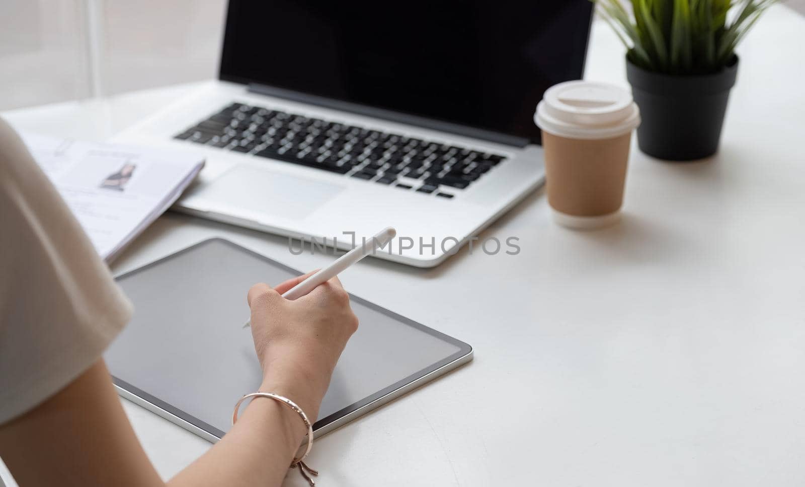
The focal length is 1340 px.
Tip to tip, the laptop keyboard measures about 276 mm.
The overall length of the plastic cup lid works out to 79 mm.
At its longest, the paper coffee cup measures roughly 113 mm.
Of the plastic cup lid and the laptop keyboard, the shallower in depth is the plastic cup lid.
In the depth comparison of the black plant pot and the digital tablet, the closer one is the digital tablet.
